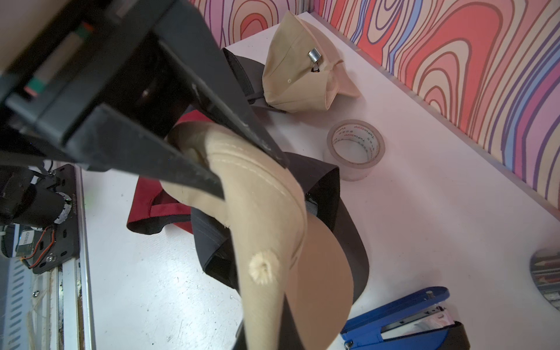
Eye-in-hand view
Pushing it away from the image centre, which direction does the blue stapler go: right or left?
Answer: right
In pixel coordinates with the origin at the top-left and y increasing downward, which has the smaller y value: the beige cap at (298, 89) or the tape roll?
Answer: the beige cap
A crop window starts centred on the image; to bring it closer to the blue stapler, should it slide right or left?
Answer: right
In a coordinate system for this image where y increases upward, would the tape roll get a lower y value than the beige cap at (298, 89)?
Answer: yes
